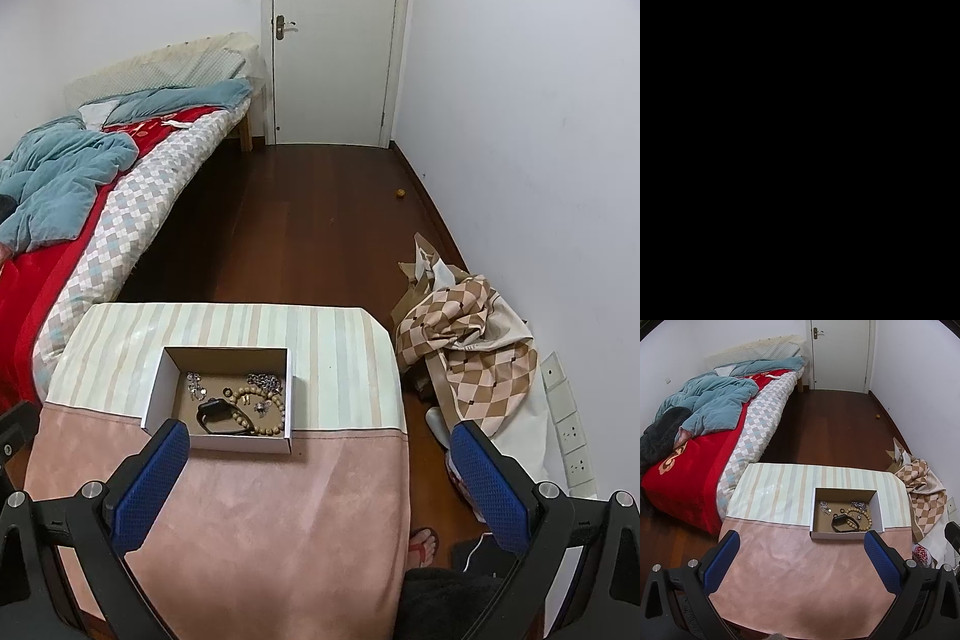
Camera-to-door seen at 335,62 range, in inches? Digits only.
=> 63.1
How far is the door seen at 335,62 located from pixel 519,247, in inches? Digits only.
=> 70.6
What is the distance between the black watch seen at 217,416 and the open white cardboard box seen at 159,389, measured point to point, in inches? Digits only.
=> 3.5
